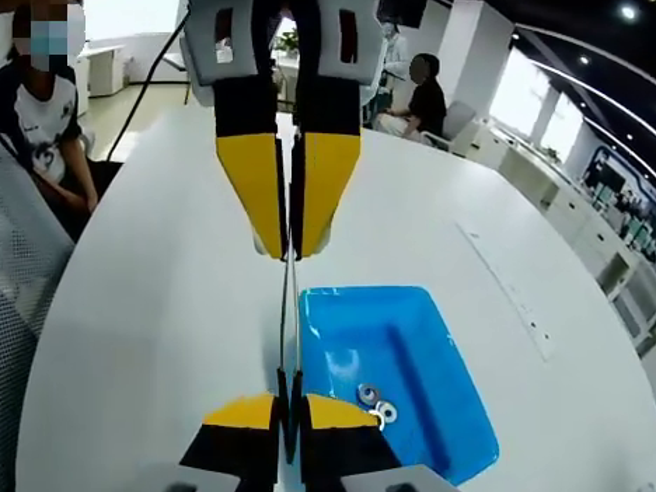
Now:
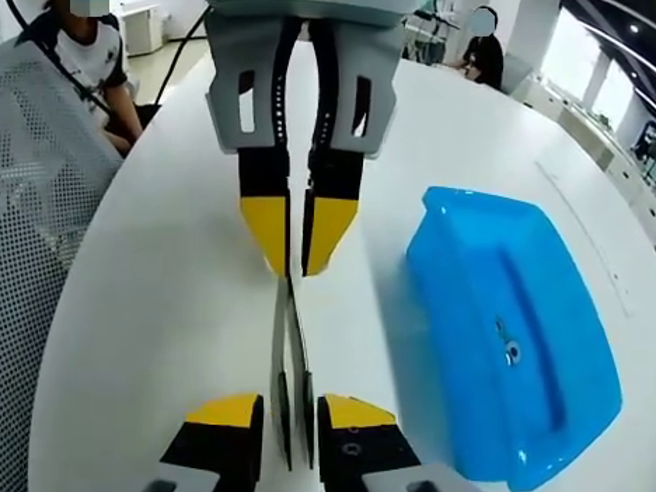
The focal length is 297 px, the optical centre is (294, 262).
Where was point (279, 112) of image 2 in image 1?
moved
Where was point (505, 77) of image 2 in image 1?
[446, 124]
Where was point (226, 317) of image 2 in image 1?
[154, 387]
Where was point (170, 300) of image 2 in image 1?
[114, 373]
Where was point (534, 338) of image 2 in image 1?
[415, 398]
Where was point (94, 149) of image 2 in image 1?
[53, 235]
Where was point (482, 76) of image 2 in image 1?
[423, 124]
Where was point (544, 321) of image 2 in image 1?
[426, 385]
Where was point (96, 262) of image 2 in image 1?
[59, 338]
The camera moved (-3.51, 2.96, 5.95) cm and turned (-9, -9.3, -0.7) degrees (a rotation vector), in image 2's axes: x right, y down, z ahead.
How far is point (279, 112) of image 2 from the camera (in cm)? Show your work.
Same point in image 1: it moved, so can't triangulate
Depth: about 11.5 cm
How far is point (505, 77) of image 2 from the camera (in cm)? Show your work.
Same point in image 1: (446, 124)
Lens distortion: too large to triangulate
Depth: about 147.3 cm
